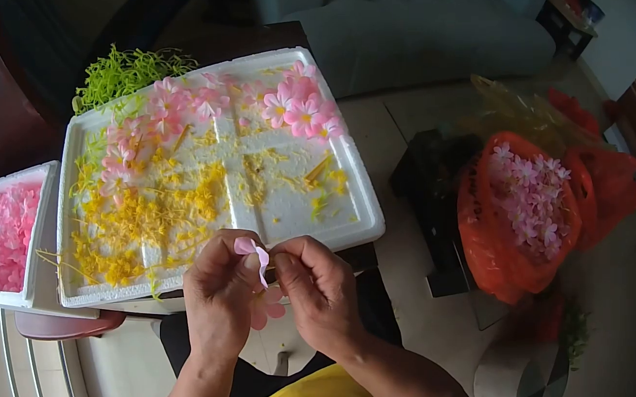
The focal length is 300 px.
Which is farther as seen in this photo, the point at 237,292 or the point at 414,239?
the point at 414,239

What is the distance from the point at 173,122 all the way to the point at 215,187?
0.401 feet

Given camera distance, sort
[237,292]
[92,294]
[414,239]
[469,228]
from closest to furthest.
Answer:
[237,292] < [92,294] < [469,228] < [414,239]

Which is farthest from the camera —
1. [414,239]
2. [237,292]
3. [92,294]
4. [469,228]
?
[414,239]

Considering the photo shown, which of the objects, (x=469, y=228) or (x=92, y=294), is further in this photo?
(x=469, y=228)

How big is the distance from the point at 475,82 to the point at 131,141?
1.008 metres

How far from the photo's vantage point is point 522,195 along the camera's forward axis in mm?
512

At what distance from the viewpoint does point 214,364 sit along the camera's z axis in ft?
0.668

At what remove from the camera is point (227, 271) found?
229 mm

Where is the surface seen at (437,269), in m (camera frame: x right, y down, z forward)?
(0.447, 0.249, 1.022)

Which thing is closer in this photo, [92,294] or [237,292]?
[237,292]

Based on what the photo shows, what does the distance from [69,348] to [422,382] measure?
126.4 centimetres

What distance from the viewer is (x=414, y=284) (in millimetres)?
1077

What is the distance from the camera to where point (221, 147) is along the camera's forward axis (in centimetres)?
35.2

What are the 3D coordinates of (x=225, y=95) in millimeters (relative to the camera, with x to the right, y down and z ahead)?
(-124, -147, 389)

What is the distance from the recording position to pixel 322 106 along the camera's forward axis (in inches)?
14.73

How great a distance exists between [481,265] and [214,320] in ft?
1.894

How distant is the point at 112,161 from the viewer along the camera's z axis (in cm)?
32.5

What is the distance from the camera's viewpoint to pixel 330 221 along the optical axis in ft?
1.088

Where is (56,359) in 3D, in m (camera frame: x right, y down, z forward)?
(-0.985, 0.627, 0.695)

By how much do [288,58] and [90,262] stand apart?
39.8 cm

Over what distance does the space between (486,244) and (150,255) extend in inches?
22.91

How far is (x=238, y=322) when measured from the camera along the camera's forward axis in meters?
0.204
